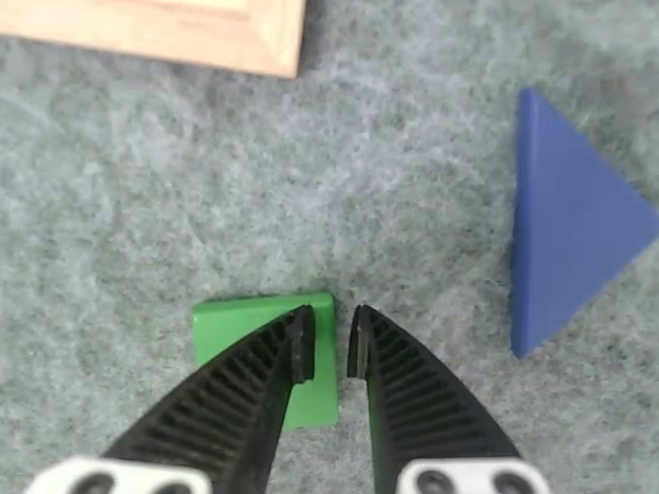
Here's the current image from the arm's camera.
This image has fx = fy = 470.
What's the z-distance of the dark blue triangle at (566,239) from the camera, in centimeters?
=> About 11.4 cm.
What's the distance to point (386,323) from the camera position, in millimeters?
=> Maybe 115 mm.
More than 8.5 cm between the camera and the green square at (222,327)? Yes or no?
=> yes
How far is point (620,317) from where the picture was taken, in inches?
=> Estimated at 5.2 in.
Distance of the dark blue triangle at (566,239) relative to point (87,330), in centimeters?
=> They're about 12.5 cm apart.
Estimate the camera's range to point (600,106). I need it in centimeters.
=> Estimated at 11.4 cm.
